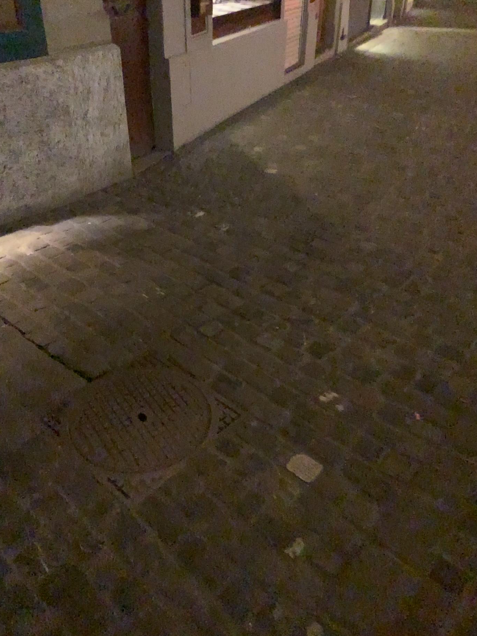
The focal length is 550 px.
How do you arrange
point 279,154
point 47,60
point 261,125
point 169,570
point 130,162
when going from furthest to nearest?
point 261,125, point 279,154, point 130,162, point 47,60, point 169,570

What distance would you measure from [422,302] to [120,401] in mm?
1421

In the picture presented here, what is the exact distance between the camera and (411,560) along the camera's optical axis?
1452 millimetres

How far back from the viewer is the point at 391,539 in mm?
1502

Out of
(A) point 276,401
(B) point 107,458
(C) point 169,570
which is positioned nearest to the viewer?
(C) point 169,570

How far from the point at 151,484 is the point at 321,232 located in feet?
6.24

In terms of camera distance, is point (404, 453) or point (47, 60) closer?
point (404, 453)

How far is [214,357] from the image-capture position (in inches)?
83.8

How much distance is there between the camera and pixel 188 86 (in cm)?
413

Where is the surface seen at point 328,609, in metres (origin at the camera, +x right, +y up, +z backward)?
(0.21, -0.69, -1.33)

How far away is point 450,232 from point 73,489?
2.49 m

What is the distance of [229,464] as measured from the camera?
1698mm

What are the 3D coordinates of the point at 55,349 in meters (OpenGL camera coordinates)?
(-0.70, -0.12, -2.11)

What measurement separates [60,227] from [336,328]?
1.64 metres

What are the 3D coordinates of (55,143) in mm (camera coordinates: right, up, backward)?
(-1017, 967, -3043)

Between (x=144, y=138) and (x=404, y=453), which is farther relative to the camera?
(x=144, y=138)

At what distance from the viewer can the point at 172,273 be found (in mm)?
2631

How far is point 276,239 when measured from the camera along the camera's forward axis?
2.98 meters

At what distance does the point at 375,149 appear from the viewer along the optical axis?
444 cm

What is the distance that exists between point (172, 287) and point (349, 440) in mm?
1128

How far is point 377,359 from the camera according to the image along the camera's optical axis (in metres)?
2.15

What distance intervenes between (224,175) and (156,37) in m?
1.00

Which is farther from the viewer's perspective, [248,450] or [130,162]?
[130,162]
